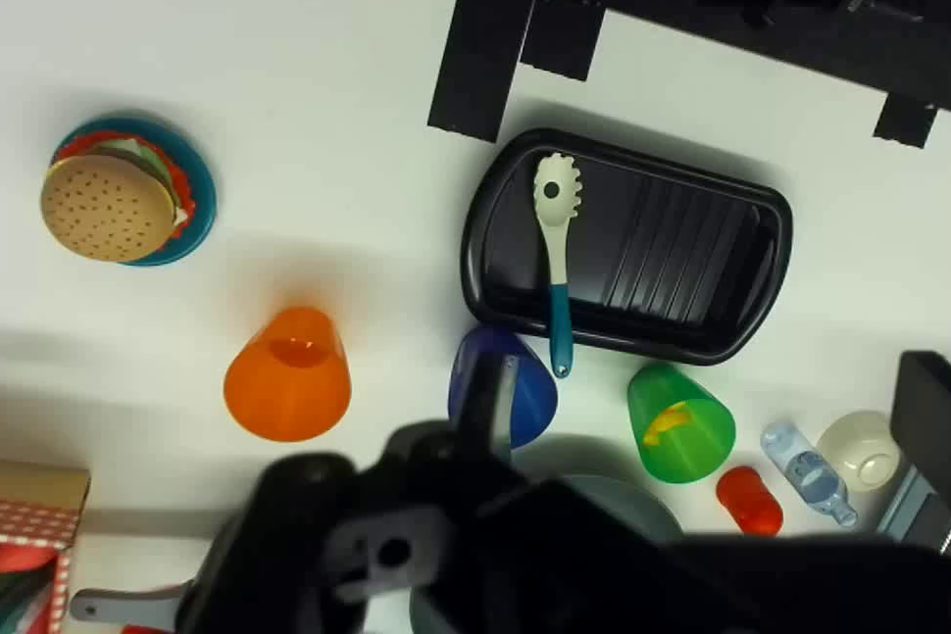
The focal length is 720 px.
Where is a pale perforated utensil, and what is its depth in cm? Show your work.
Position in the image: (558, 186)
Edges: (549, 339), (559, 153)
Size in pixels = √((559 − 549)² + (339 − 153)²) = 186 px
Real size ≈ 13.7 cm
Distance = focal length × real size / size in pixels = 720 × 13.7 / 186 = 53.0 cm
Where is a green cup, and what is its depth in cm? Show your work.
Position in the image: (679, 416)
Edges: (627, 390), (719, 465)
Size in pixels = √((719 − 627)² + (465 − 390)²) = 119 px
Real size ≈ 9.4 cm
Distance = focal length × real size / size in pixels = 720 × 9.4 / 119 = 56.9 cm
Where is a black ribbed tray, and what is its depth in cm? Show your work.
Position in the image: (679, 230)
Edges: (469, 213), (777, 290)
Size in pixels = √((777 − 469)² + (290 − 213)²) = 317 px
Real size ≈ 24.6 cm
Distance = focal length × real size / size in pixels = 720 × 24.6 / 317 = 55.9 cm
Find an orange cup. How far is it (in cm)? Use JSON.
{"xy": [287, 377], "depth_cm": 53.1}
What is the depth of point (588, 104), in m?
0.518
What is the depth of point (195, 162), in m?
0.478
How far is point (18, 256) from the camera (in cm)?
48.0
